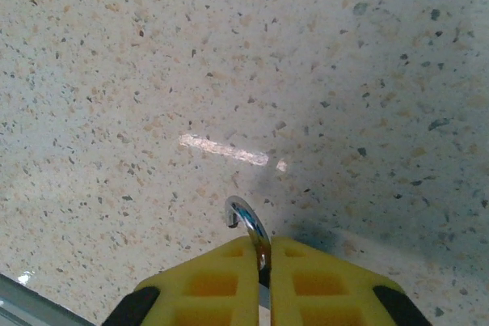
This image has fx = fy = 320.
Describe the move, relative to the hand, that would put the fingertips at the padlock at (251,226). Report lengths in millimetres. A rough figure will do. 4 left, 9 up, 1 forward
